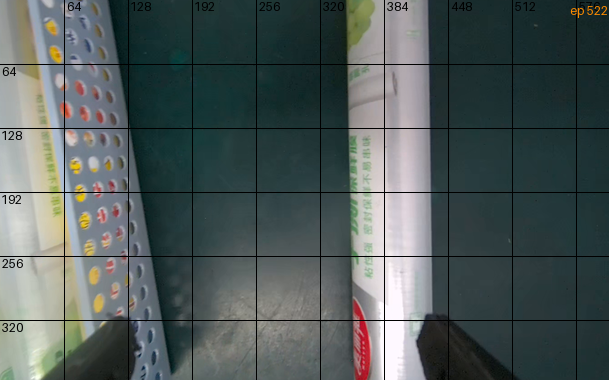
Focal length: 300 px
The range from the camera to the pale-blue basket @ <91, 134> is 17.2 centimetres.
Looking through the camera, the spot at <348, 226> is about 23.5 centimetres away.
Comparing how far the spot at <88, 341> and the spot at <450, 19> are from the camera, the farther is the spot at <450, 19>.
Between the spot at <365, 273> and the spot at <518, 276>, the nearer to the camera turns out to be the spot at <365, 273>.
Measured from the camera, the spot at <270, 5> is 21.7 centimetres away.
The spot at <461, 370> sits 9.0 centimetres from the camera.
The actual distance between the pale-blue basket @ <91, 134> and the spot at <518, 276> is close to 30.3 centimetres.
